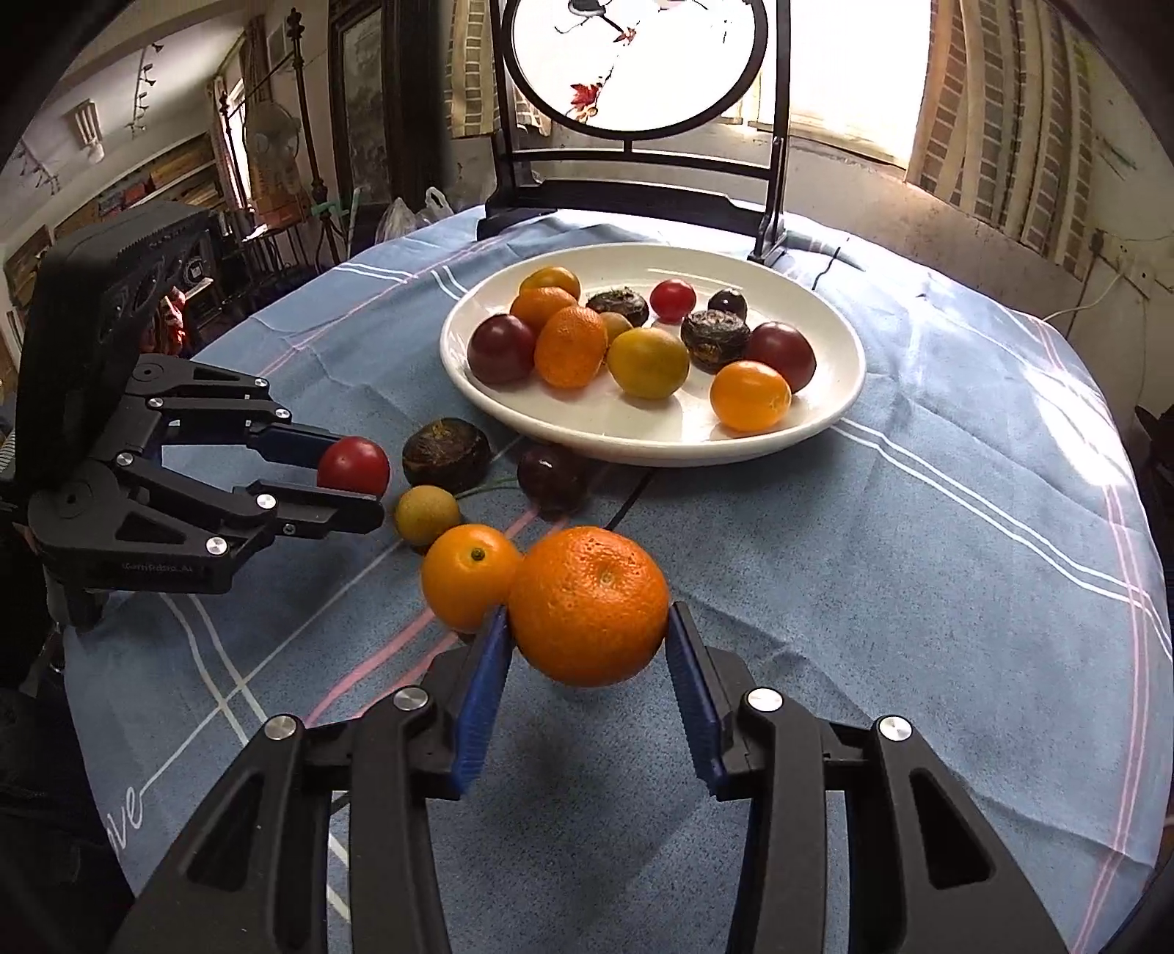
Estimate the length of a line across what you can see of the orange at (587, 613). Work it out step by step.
True size ≈ 4.3 cm
Edge pixels: (564, 682), (614, 533)
Size in pixels = sqrt((614 - 564)^2 + (682 - 533)^2) = 157 px
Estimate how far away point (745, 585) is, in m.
0.162
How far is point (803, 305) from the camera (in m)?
0.274
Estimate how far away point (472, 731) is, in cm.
7.7
